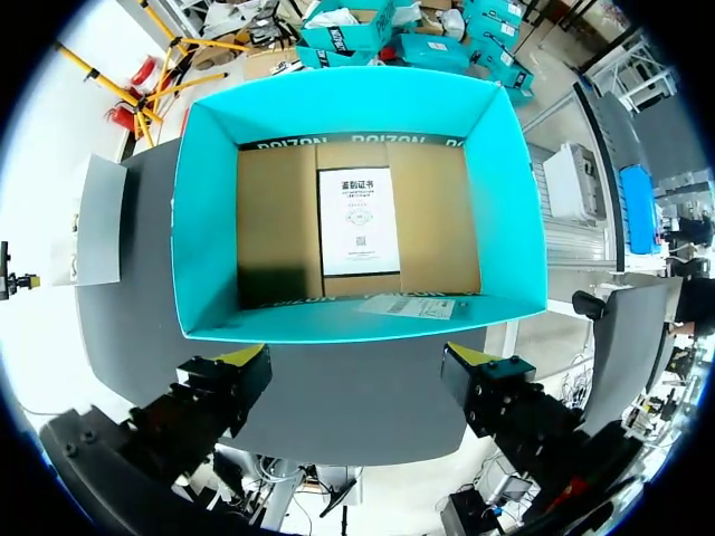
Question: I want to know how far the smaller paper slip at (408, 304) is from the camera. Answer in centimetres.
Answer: 27.4 cm

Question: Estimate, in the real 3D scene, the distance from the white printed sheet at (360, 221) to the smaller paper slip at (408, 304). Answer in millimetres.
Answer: 146 mm

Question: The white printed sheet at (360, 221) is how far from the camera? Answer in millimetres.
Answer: 348 mm

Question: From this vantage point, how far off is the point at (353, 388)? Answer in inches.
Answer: 13.8 in

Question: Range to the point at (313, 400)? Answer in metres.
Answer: 0.351 m

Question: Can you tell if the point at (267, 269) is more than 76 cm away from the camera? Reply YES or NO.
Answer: NO

